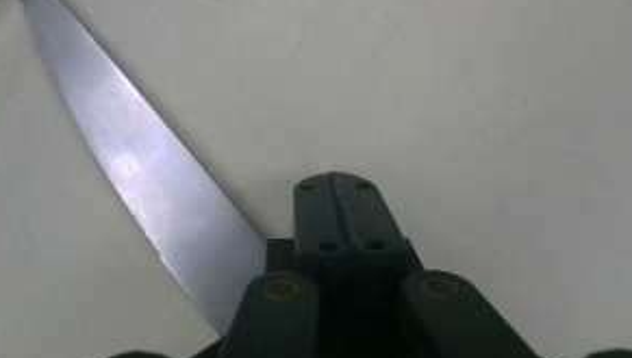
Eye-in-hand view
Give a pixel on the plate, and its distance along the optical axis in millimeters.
I don't see the plate anywhere in the frame.
